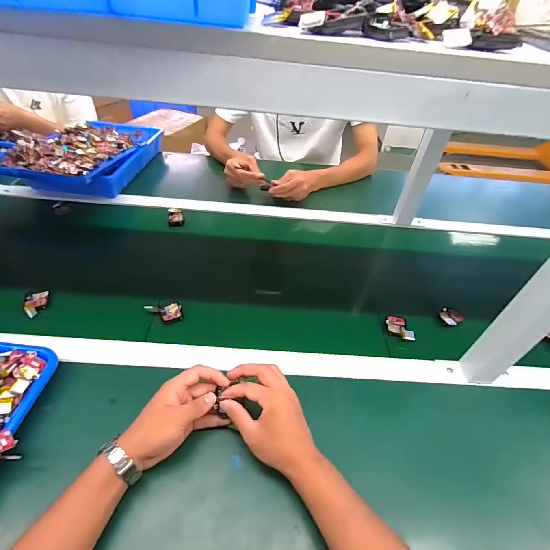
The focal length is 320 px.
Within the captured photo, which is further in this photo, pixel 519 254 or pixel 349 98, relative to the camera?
pixel 519 254

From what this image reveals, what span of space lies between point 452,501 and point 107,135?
109.4 cm

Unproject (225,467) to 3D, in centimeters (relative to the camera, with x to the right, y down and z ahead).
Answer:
(-6.1, 23.7, 39.4)

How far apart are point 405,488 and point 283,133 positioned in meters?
0.975

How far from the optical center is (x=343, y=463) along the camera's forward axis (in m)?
0.713

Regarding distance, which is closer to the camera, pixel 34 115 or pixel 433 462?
pixel 433 462

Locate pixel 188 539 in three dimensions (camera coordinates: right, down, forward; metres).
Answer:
(-0.093, 0.285, 0.345)

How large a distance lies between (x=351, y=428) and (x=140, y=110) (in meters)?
2.504

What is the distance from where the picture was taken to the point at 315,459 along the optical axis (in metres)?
0.357

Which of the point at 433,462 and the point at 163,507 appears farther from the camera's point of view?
the point at 433,462

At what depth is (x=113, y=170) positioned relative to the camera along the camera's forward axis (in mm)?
752

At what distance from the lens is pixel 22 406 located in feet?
1.306

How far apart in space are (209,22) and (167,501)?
466mm

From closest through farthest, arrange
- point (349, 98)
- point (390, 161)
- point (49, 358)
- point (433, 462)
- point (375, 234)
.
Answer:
point (349, 98) → point (49, 358) → point (433, 462) → point (375, 234) → point (390, 161)

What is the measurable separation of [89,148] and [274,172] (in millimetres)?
540

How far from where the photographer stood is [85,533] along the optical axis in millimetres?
309

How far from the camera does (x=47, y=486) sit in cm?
41.8

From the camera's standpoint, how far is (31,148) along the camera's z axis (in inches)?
29.47

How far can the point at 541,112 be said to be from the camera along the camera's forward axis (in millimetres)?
274

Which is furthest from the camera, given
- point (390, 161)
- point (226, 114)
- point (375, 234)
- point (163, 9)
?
point (390, 161)

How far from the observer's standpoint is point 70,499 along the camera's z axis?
314mm

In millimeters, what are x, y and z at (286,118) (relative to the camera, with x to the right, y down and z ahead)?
(35, -478, 975)

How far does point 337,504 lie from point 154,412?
0.730ft
